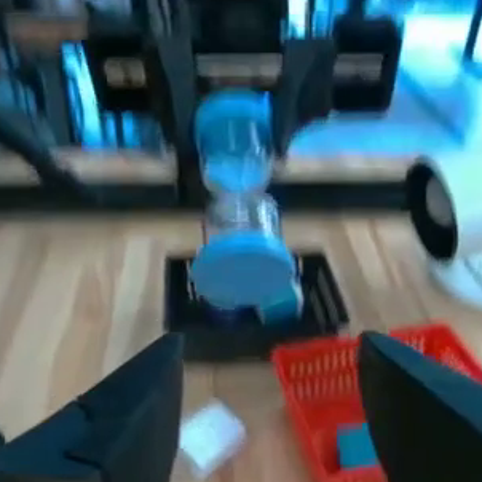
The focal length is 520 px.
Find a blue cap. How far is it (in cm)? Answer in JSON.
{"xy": [243, 265], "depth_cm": 20.8}
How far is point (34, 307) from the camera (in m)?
0.515
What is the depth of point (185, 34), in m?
0.296
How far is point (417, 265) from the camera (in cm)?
58.4
